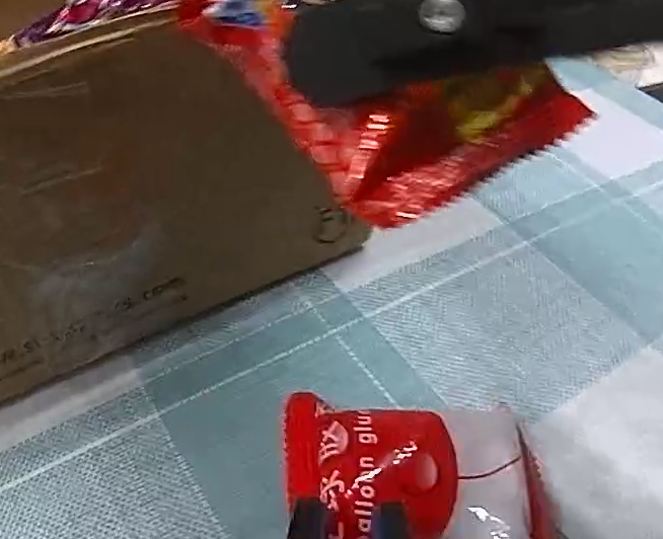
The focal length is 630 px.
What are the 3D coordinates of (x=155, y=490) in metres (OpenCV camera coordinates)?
(-0.054, 0.066, 0.176)

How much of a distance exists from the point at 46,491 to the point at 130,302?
2.77 inches

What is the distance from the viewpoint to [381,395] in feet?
0.652

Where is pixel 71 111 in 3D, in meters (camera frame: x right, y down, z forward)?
(-0.070, -0.044, 0.155)

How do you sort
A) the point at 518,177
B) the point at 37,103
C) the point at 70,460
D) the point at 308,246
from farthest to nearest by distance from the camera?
the point at 518,177
the point at 308,246
the point at 70,460
the point at 37,103

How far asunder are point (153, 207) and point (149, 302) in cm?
3.8

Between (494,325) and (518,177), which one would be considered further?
(518,177)

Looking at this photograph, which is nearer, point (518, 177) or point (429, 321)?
point (429, 321)

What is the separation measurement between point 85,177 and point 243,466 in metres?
0.098

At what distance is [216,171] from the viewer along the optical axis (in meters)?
0.194

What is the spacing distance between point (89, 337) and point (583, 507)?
171mm

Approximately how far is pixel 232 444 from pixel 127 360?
0.184ft

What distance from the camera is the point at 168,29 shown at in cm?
15.7

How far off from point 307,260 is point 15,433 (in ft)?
0.420

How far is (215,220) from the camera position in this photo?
0.205m

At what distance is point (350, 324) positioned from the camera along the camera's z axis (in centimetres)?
22.3

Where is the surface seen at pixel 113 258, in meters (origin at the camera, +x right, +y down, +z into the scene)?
(-0.070, -0.005, 0.191)

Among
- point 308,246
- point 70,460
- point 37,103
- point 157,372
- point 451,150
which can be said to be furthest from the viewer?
point 308,246

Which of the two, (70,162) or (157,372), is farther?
(157,372)

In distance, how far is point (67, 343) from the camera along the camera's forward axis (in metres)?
0.200

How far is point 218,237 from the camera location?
0.211m

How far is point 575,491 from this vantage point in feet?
0.556

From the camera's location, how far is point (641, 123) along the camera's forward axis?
1.211 ft
